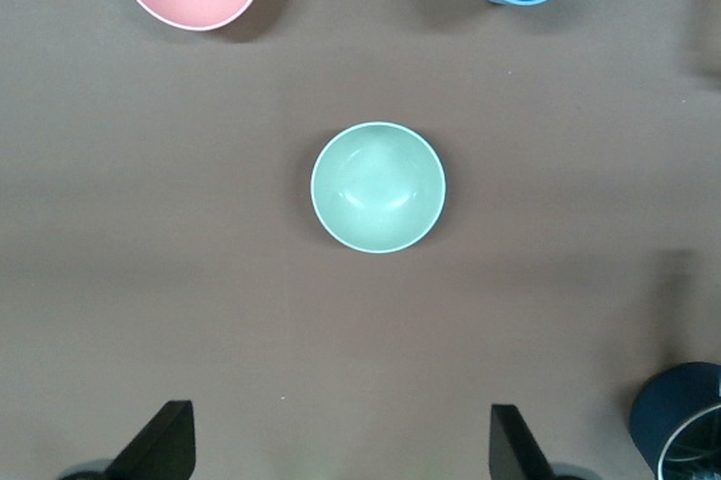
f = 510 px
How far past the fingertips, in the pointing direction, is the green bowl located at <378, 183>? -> 40.9 centimeters
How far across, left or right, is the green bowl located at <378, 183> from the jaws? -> 1.3 centimeters right
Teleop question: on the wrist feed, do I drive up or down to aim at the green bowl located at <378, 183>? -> up
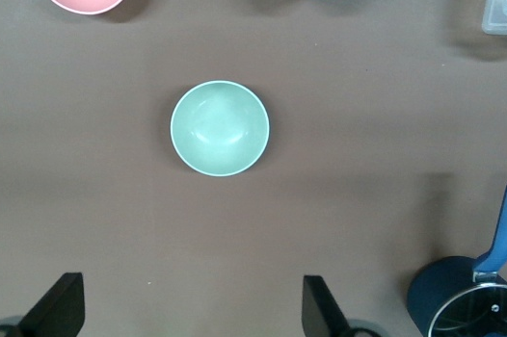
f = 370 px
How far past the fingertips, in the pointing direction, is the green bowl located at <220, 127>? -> 41.1 centimeters
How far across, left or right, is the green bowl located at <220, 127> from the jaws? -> 1.3 centimeters right
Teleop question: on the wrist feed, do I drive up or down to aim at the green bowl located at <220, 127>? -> up
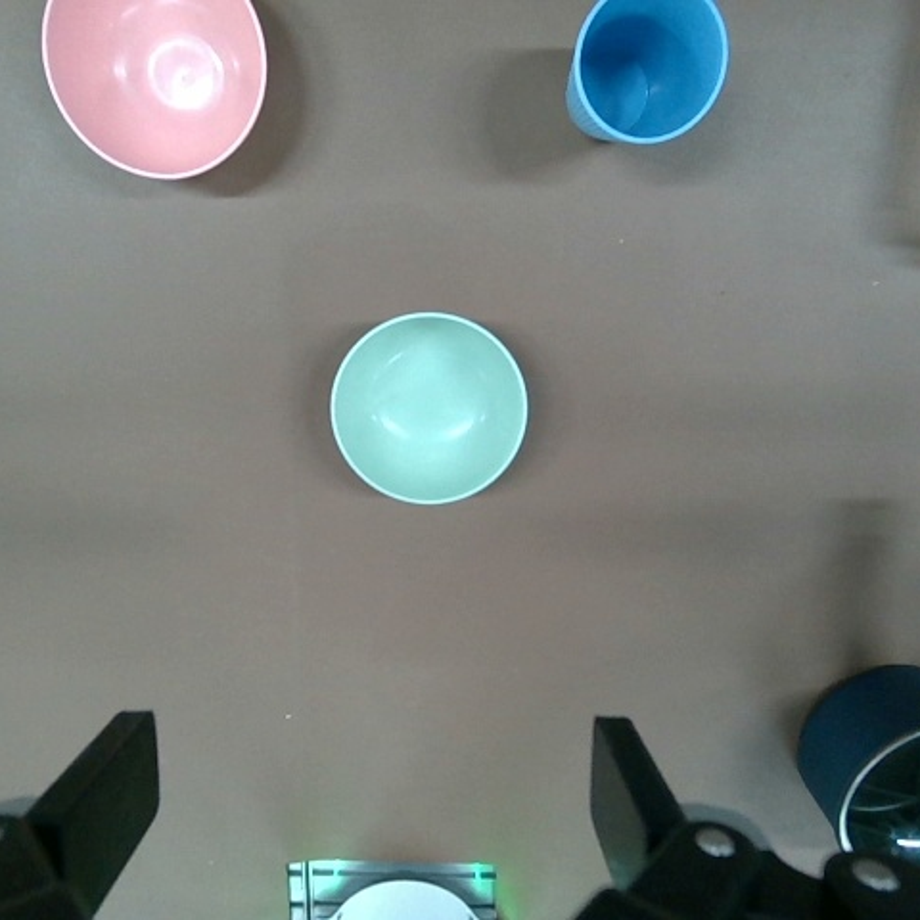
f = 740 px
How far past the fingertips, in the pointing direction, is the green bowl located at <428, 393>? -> 41.0 centimeters
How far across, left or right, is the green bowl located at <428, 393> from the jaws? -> 1.3 centimeters right
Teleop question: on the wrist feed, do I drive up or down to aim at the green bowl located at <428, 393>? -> up
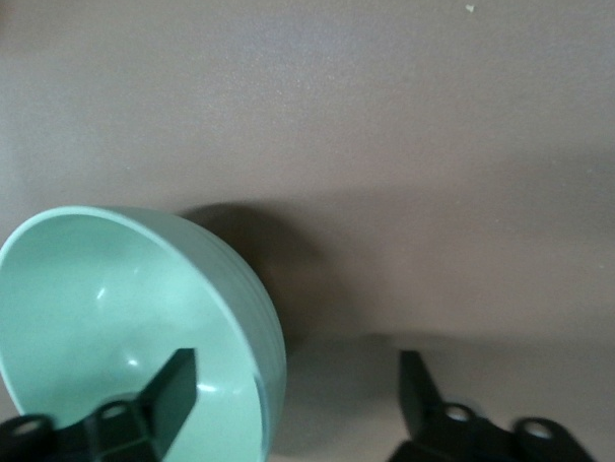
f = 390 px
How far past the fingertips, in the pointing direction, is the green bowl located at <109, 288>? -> 4.1 centimeters
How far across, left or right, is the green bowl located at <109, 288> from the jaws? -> 10.1 centimeters left
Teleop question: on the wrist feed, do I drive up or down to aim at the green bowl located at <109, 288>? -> up
